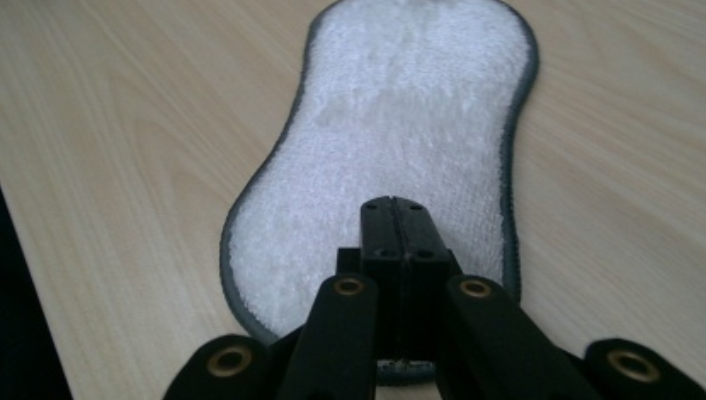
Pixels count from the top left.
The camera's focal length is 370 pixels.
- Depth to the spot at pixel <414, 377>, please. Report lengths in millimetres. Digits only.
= 92
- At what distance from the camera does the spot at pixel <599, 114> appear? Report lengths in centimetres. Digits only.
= 14.4
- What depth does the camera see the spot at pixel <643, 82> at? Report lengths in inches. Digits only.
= 5.8
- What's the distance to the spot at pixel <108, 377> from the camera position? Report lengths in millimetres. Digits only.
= 129
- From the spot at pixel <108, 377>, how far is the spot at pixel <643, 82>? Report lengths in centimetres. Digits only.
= 23.1
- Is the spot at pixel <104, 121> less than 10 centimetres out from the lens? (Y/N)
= N
